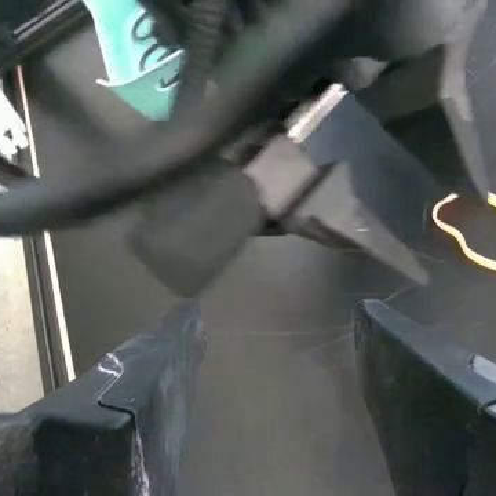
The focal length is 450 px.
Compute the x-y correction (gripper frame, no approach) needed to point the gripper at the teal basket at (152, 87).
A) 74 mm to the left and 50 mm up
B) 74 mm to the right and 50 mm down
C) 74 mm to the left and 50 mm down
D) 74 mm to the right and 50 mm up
A
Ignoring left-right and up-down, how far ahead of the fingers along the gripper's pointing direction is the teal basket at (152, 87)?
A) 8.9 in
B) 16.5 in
A
